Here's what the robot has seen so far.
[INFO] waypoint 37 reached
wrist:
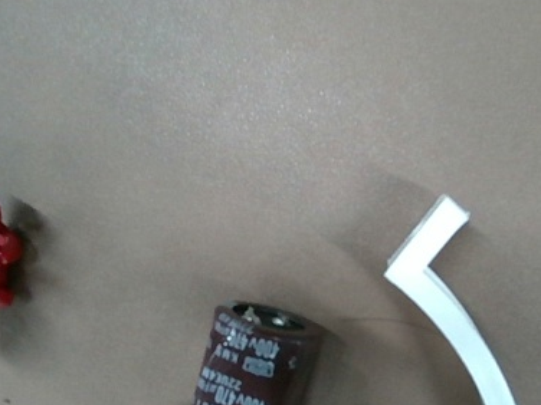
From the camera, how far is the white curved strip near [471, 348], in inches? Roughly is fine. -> 5 inches
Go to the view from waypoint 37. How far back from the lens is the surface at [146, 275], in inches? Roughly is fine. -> 7 inches
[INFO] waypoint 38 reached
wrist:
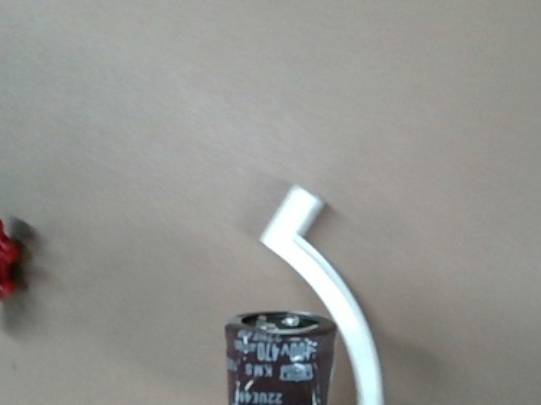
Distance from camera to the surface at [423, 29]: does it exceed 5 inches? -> yes
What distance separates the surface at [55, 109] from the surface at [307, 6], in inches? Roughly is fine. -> 5 inches
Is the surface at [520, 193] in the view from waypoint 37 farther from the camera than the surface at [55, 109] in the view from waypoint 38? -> no
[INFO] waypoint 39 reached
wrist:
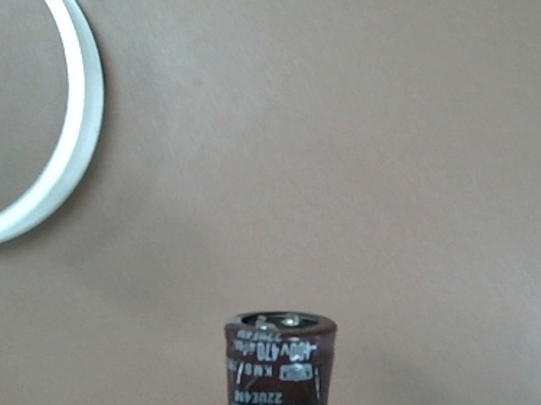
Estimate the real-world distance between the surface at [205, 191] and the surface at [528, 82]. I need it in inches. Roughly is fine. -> 7 inches
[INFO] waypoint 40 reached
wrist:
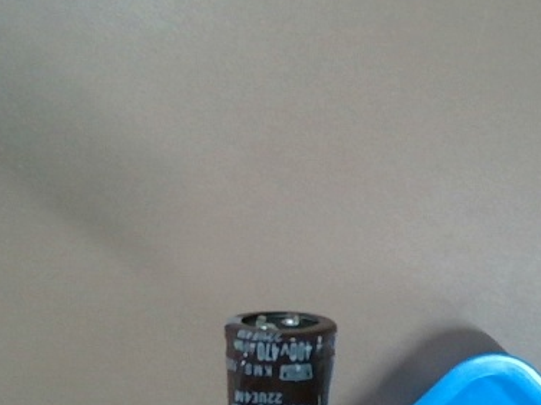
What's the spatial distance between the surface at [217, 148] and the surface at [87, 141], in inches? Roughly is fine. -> 3 inches
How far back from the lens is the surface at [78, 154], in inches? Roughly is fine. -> 13 inches
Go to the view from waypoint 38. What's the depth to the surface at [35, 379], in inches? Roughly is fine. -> 10 inches
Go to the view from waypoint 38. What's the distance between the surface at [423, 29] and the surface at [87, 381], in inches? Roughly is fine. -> 8 inches
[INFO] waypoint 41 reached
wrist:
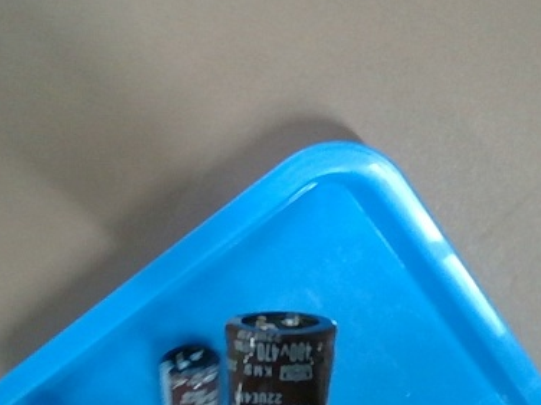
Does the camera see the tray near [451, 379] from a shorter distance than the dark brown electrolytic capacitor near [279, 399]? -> no
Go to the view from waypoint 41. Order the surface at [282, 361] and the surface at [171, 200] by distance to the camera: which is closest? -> the surface at [282, 361]
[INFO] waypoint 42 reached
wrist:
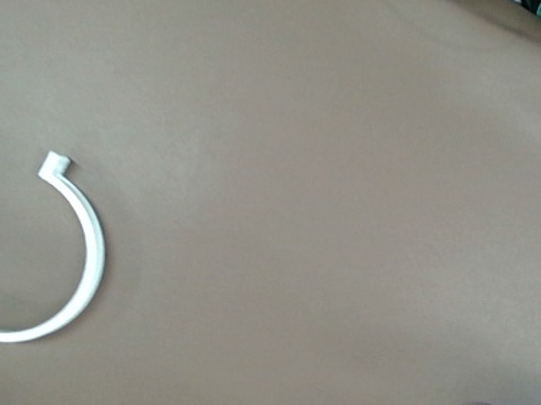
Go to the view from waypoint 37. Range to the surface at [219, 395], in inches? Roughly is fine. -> 6 inches
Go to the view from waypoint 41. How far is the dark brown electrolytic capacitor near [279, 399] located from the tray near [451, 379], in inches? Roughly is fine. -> 8 inches
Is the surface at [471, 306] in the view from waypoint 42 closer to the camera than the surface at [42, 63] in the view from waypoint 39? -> no
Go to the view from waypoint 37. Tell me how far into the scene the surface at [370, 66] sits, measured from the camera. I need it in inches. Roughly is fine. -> 6 inches
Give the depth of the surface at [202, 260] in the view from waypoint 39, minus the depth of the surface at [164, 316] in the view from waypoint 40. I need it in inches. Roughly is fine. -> -2 inches
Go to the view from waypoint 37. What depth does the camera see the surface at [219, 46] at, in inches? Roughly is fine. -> 7 inches
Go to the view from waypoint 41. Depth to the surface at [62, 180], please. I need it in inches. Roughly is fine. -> 11 inches
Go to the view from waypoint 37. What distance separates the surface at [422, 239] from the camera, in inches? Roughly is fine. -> 6 inches
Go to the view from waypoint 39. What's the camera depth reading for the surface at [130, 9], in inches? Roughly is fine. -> 12 inches
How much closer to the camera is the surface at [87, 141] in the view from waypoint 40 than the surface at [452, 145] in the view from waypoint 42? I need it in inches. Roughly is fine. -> 8 inches
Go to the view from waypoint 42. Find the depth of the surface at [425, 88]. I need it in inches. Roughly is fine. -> 21 inches
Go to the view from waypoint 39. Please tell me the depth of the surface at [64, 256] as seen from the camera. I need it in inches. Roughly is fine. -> 12 inches
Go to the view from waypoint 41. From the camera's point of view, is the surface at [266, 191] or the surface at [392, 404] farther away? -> the surface at [392, 404]
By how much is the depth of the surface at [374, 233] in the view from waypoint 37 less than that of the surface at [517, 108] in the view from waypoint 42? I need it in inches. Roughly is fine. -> 15 inches
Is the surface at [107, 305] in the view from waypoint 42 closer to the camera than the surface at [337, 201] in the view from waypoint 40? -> no
